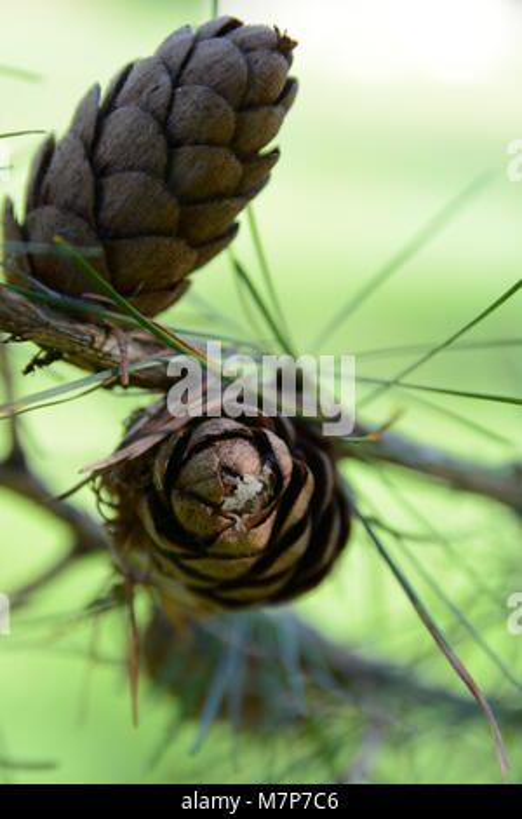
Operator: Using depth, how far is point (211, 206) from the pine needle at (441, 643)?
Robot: They're about 0.043 metres apart.
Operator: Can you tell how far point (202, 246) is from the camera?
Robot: It's about 0.142 metres away.
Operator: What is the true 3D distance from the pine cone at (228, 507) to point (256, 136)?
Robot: Close to 0.032 metres.
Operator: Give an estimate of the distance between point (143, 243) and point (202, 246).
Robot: ~0.005 metres
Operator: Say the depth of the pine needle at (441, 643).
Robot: Its depth is about 0.139 metres.
